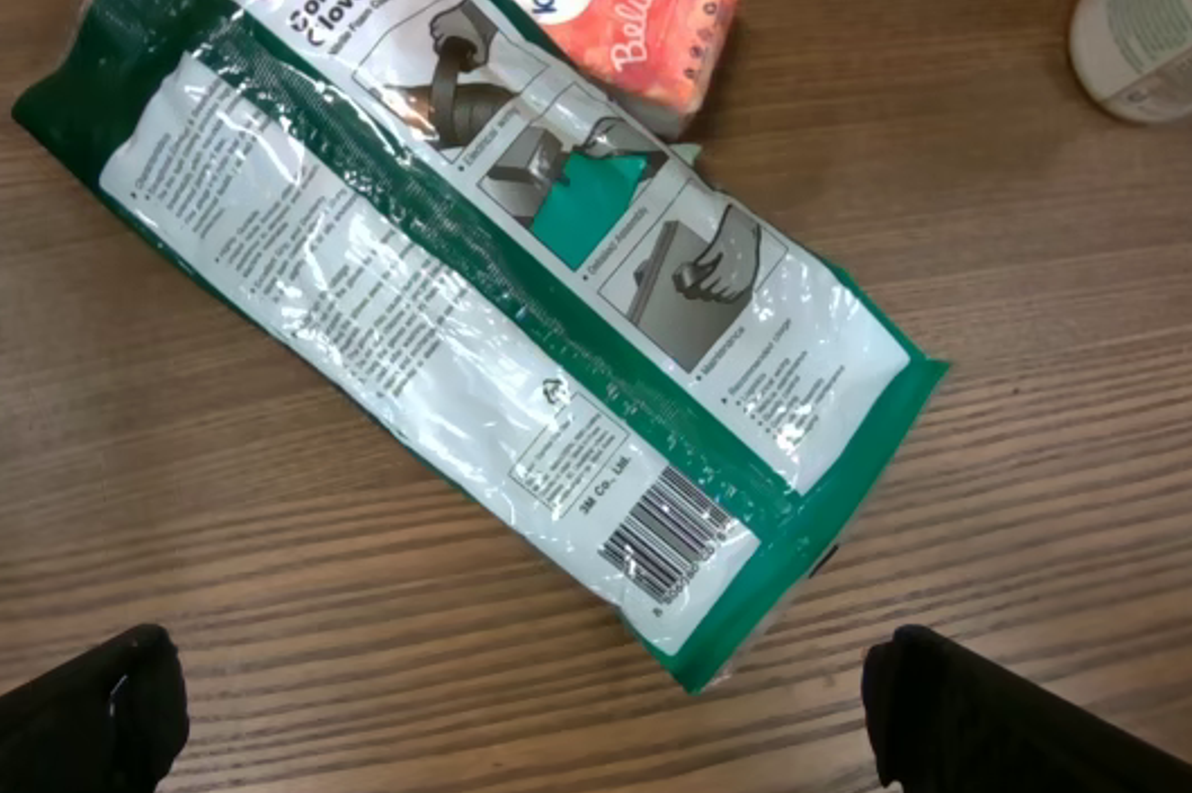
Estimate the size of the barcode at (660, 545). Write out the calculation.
Actual span ≈ 3.5 cm
Endpoints: (633, 580), (702, 494)
Span in pixels = sqrt((702 - 633)^2 + (580 - 494)^2) = 110 px
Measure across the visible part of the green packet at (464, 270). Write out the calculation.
Actual span ≈ 12.0 cm
Endpoints: (357, 400), (608, 99)
Span in pixels = sqrt((608 - 357)^2 + (400 - 99)^2) = 392 px
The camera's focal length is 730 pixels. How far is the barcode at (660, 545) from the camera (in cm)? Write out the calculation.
Depth = focal length * actual span / span in pixels = 730 * 3.5 / 110 = 23.2 cm
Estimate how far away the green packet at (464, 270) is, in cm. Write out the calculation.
Depth = focal length * actual span / span in pixels = 730 * 12.0 / 392 = 22.3 cm
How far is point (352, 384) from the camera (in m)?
0.224
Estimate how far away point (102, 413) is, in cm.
24.1
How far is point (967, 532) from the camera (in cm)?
28.2
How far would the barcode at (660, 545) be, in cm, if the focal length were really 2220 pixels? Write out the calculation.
Depth = focal length * actual span / span in pixels = 2220 * 3.5 / 110 = 70.6 cm
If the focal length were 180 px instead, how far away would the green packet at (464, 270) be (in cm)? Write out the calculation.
Depth = focal length * actual span / span in pixels = 180 * 12.0 / 392 = 5.5 cm
